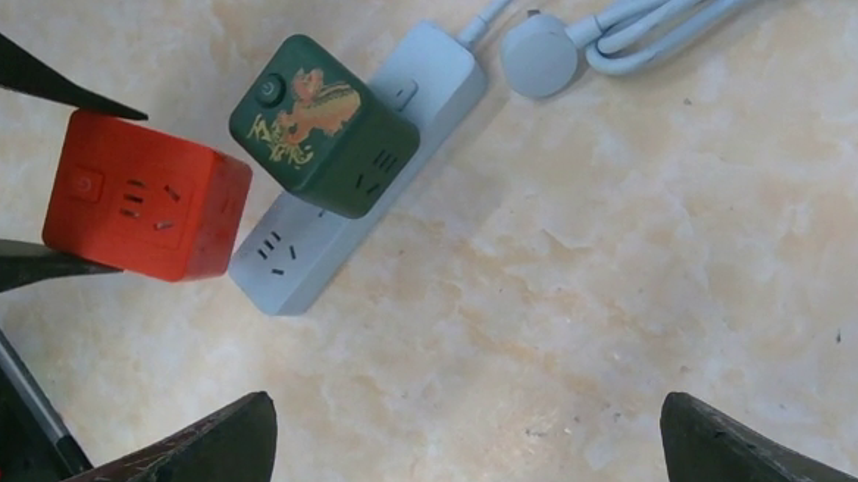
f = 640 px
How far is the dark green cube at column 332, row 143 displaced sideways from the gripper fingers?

Roughly 0.060 meters left for the dark green cube at column 332, row 143.

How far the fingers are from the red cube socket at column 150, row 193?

About 0.187 meters from the red cube socket at column 150, row 193.

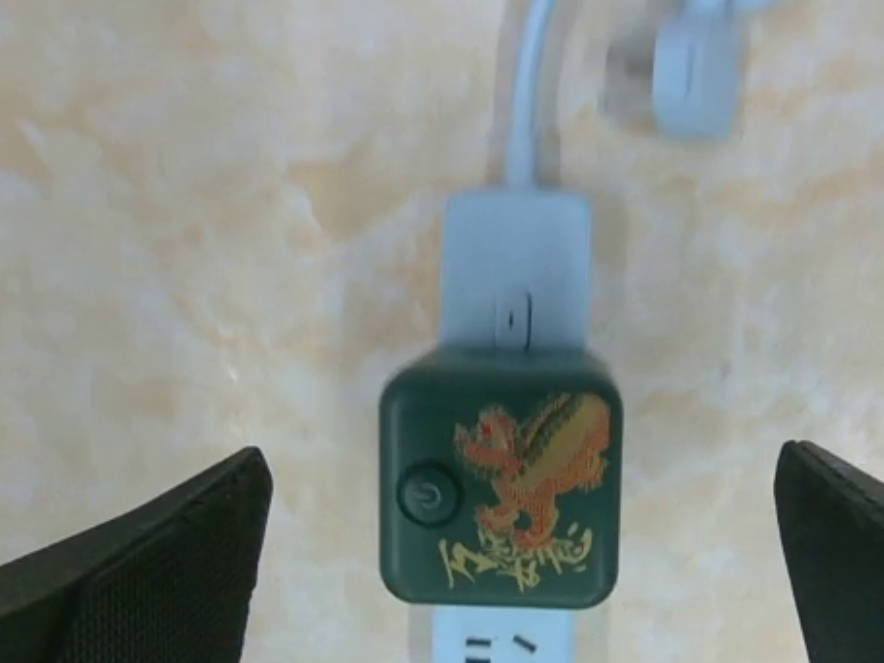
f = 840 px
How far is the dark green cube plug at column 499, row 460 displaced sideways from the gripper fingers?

Roughly 0.006 meters left for the dark green cube plug at column 499, row 460.

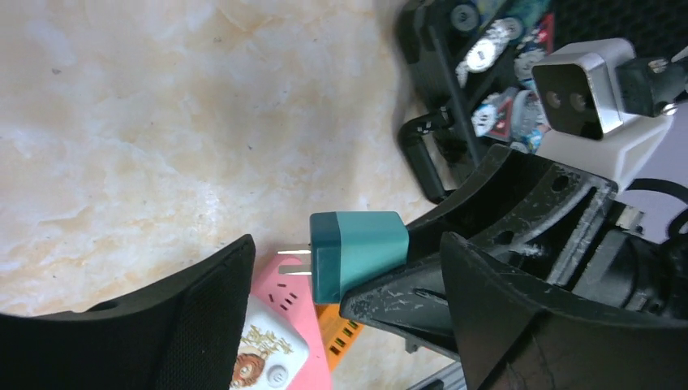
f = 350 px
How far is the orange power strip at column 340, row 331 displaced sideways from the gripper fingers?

Roughly 0.010 meters left for the orange power strip at column 340, row 331.

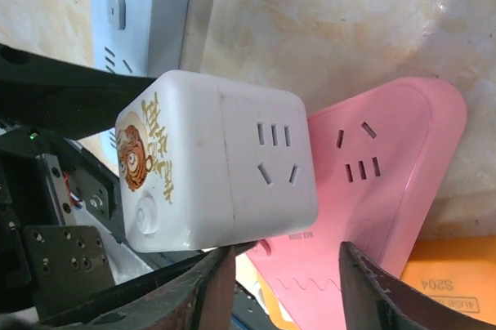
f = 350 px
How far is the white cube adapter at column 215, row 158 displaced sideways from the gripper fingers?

Roughly 0.022 meters left for the white cube adapter at column 215, row 158.

